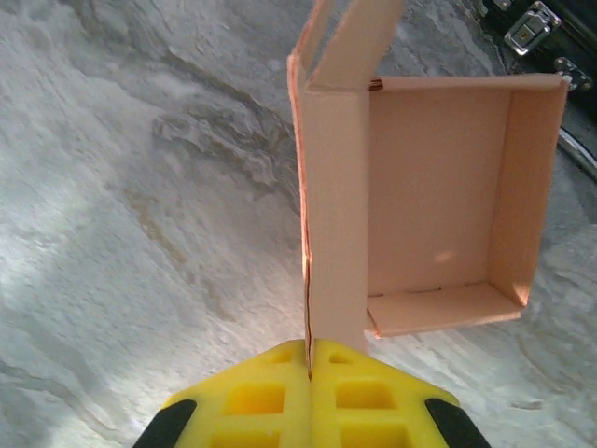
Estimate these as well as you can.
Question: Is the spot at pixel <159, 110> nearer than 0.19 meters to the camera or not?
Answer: No

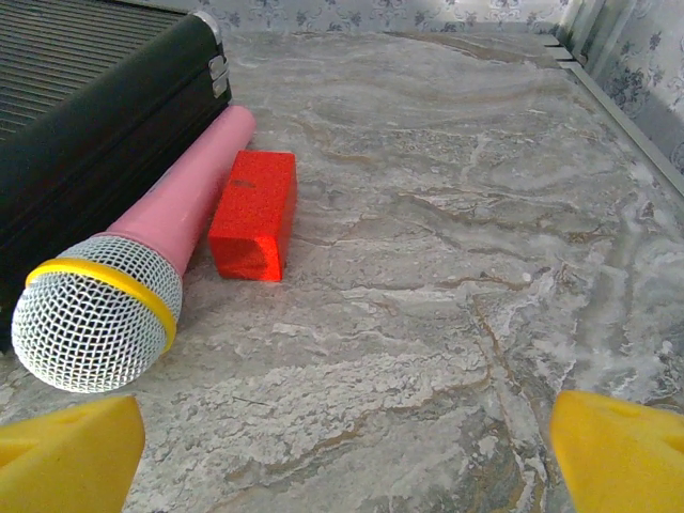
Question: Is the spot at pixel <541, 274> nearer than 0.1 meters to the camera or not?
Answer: No

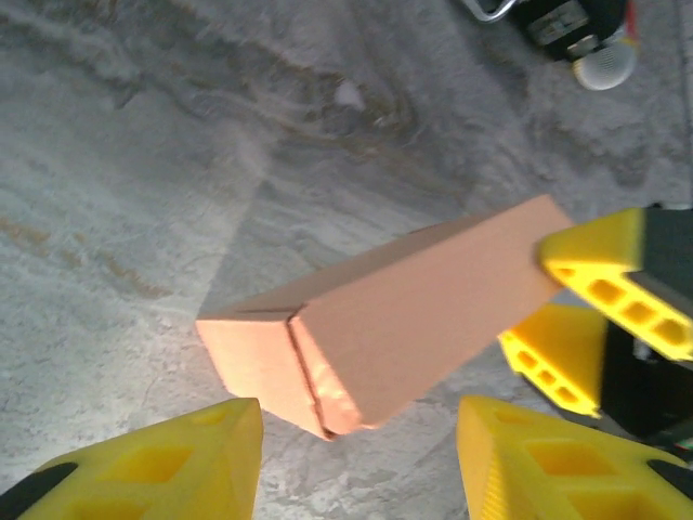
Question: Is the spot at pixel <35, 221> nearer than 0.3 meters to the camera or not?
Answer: Yes

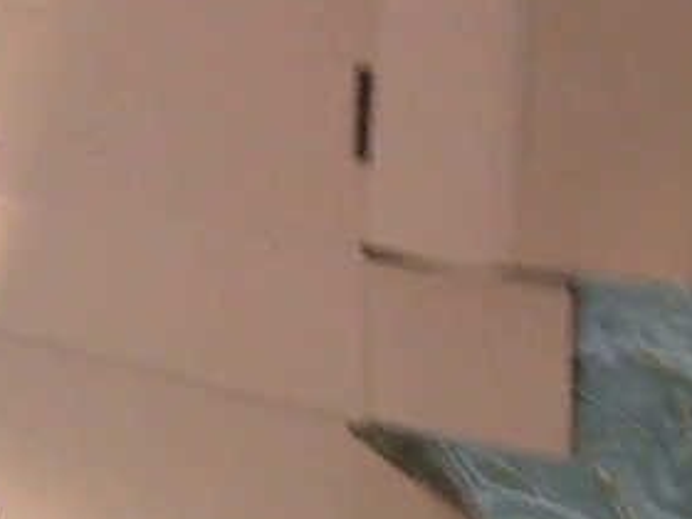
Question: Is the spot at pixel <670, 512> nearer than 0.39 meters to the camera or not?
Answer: Yes

